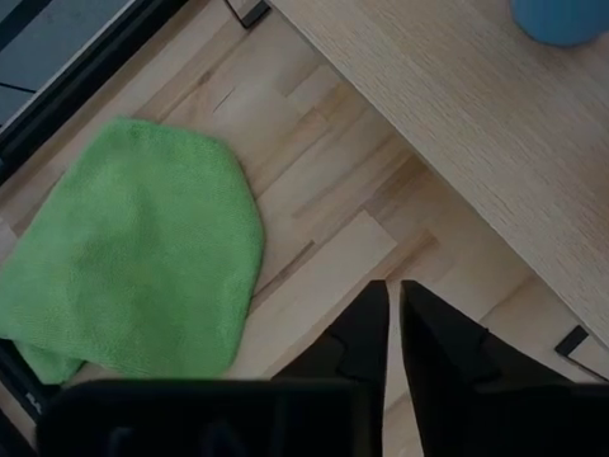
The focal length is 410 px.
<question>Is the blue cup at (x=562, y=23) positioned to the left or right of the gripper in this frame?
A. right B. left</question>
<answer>A</answer>
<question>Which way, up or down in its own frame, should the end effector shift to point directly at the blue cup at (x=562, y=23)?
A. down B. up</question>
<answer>B</answer>
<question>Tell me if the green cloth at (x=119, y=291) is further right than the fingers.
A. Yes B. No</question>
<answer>B</answer>
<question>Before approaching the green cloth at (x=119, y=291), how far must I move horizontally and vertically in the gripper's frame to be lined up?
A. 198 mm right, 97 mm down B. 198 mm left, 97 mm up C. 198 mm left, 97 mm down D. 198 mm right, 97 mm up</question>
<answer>C</answer>
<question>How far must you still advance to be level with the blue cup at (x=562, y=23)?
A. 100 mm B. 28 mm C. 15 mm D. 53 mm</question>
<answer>A</answer>
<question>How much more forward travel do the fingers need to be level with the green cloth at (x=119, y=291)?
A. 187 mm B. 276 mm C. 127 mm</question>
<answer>A</answer>
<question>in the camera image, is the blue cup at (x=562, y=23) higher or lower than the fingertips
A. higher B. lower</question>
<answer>A</answer>
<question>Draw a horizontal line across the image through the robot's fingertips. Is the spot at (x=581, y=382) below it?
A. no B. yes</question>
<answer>B</answer>
